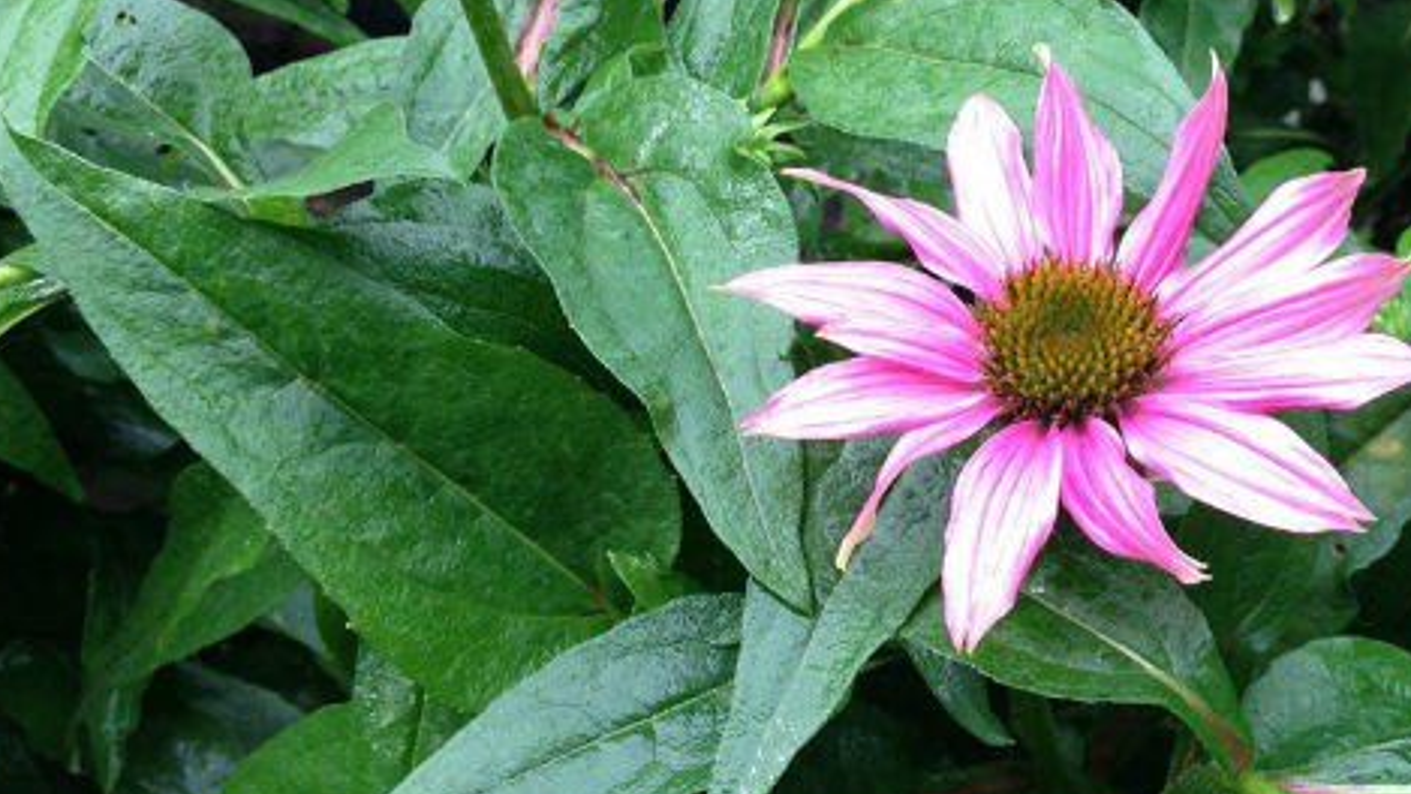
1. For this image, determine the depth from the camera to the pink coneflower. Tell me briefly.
Somewhere near 34.8 cm.
